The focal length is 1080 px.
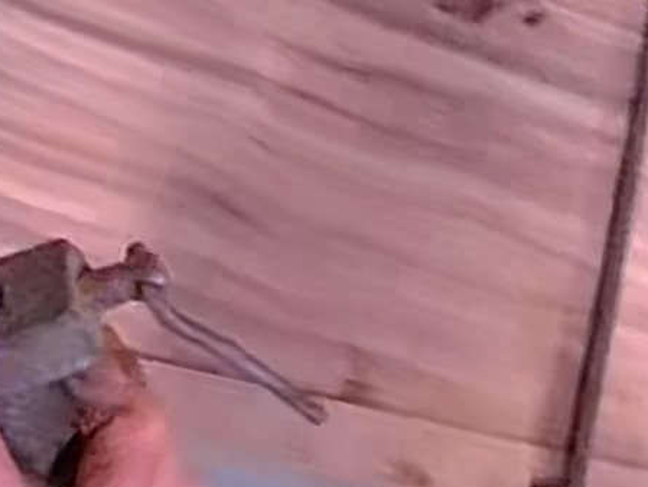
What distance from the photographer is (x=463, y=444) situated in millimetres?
555

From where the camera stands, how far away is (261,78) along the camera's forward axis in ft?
2.053

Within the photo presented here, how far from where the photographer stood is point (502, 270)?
58.3 centimetres

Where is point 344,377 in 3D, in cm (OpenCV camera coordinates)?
(1.3, 7.1, 57.9)

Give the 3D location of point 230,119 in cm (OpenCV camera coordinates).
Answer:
(-5.0, -7.0, 62.2)

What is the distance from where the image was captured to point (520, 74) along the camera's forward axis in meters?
0.613

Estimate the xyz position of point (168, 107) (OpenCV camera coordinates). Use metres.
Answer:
(-0.084, -0.076, 0.621)

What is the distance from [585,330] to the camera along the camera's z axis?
0.559 metres

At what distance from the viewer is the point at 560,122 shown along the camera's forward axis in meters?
0.599

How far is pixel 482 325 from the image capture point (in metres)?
0.578

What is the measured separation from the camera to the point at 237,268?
60.6cm

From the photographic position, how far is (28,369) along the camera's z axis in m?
0.231
